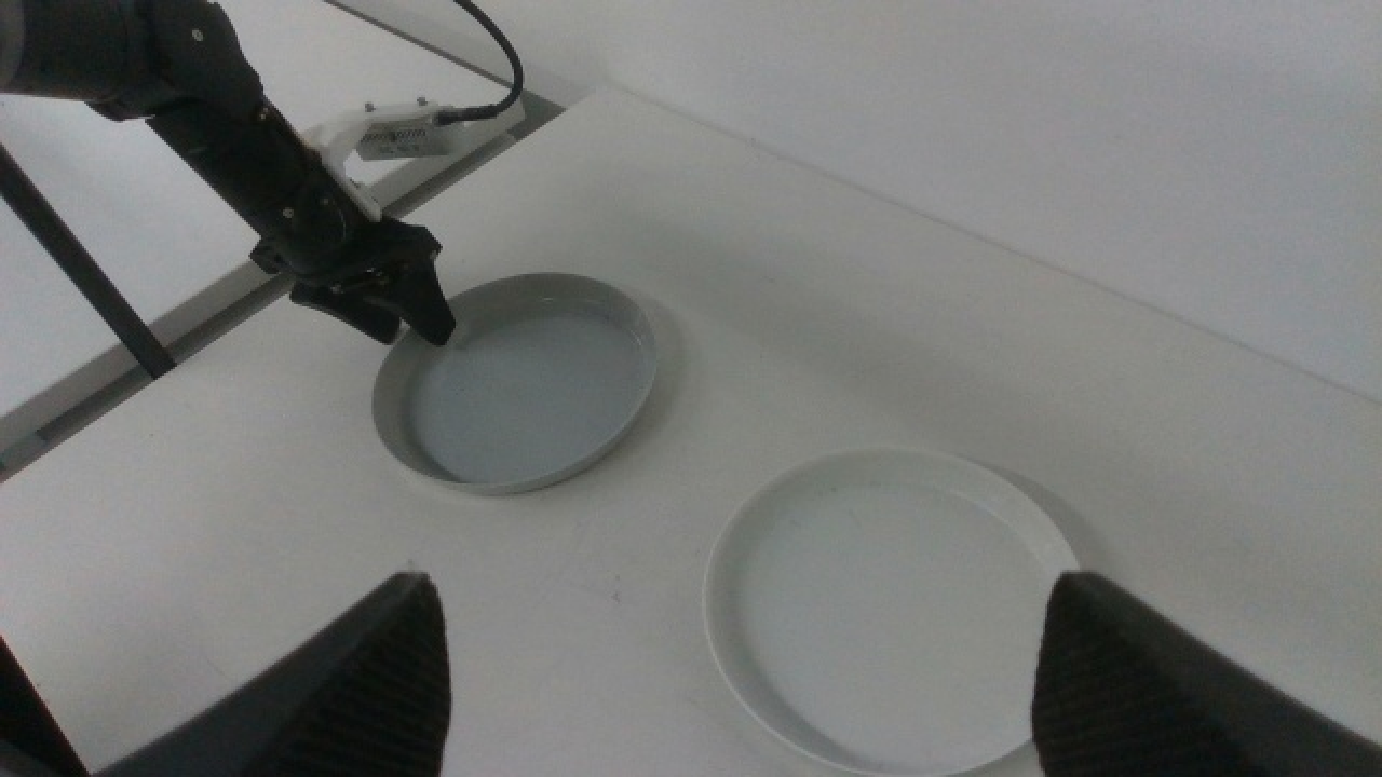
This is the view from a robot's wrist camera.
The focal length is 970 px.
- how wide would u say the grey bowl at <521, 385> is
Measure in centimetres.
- Maybe 18 centimeters.
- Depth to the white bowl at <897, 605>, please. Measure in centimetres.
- Roughly 49 centimeters.
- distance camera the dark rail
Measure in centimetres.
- That's 59 centimeters.
